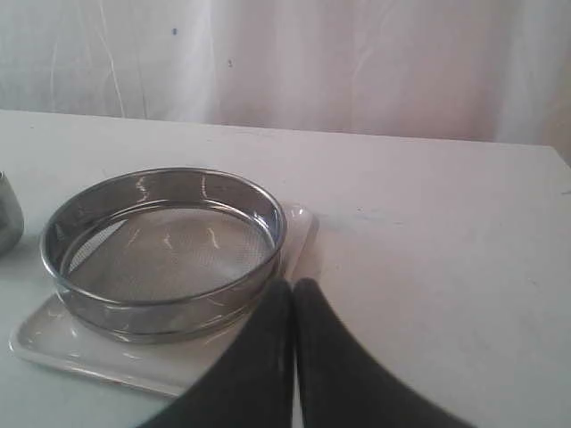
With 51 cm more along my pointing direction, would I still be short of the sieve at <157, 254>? Nope
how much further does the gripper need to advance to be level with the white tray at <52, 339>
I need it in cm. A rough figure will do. Approximately 18 cm
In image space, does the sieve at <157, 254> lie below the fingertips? Nope
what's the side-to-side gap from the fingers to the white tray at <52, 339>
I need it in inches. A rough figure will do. Left 7 in
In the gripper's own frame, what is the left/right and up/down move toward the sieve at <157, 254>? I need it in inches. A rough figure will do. Left 5 in; down 5 in
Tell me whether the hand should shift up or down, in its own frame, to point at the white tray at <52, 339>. Down
